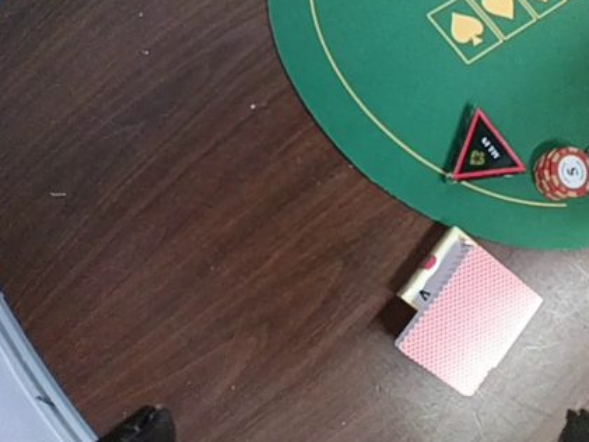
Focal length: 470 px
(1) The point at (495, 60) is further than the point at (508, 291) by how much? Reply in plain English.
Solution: About 5.0 cm.
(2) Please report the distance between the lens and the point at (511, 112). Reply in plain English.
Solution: Somewhere near 34.6 cm.
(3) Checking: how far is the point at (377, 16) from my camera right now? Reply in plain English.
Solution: Roughly 36.2 cm.
